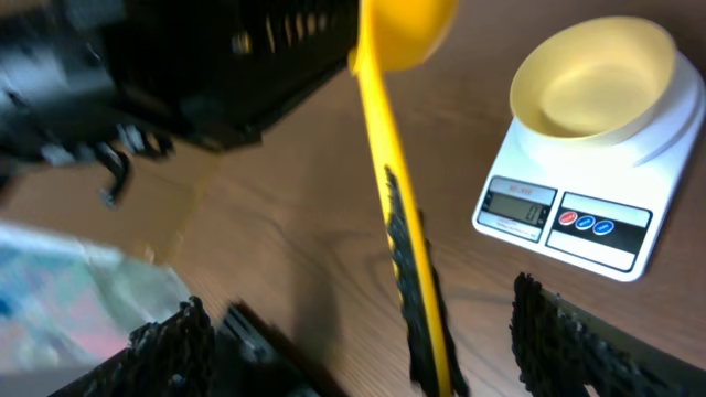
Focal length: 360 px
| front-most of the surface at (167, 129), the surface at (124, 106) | surface at (124, 106) |
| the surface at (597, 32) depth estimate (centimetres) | 31.7 |
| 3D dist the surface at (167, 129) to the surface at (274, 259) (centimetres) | 51.3 |
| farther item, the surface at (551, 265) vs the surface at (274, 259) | surface at (274, 259) |
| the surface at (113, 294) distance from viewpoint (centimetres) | 84.9 |
